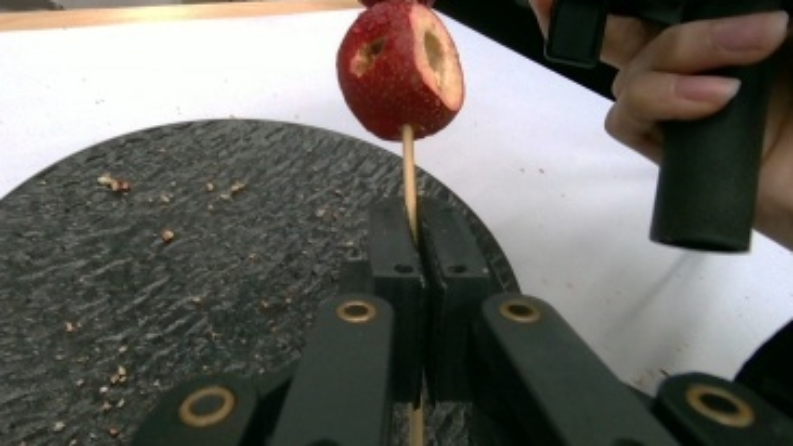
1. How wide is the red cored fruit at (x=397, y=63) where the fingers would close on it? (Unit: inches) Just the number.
1.0
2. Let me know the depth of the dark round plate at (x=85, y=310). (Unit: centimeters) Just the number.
16.2
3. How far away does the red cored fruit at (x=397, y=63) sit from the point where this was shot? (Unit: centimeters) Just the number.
9.1
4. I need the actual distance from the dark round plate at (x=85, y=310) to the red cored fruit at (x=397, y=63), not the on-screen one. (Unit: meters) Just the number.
0.140
